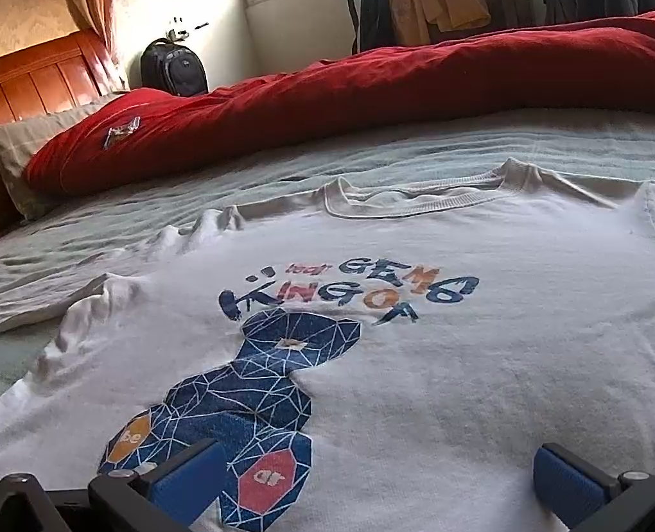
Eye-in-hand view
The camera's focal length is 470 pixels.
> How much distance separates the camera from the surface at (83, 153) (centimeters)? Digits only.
105.2
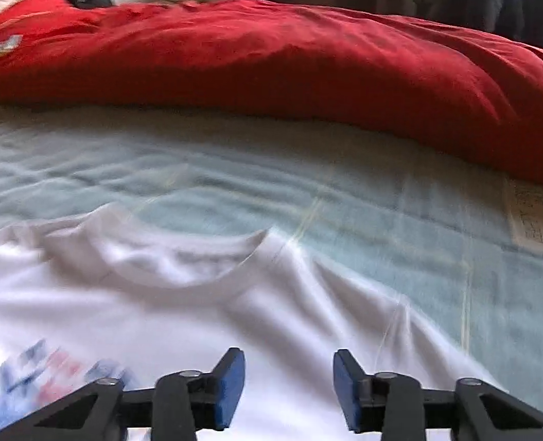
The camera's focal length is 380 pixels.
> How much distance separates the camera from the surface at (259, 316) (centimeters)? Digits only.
24.9
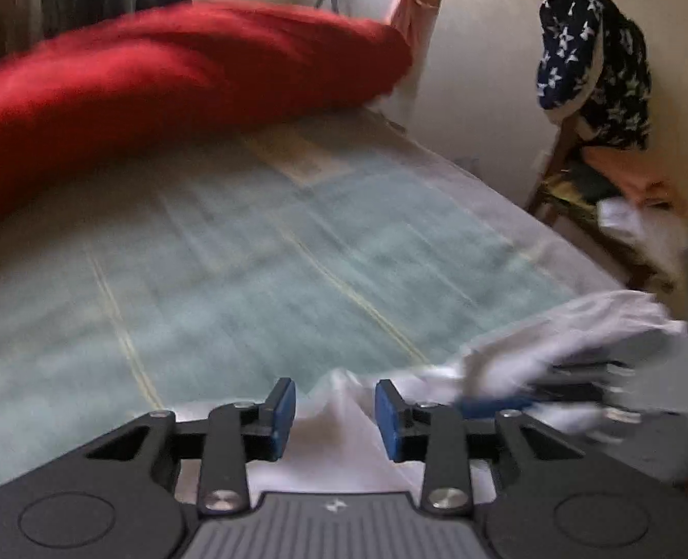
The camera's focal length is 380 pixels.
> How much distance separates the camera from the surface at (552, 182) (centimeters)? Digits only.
81.8
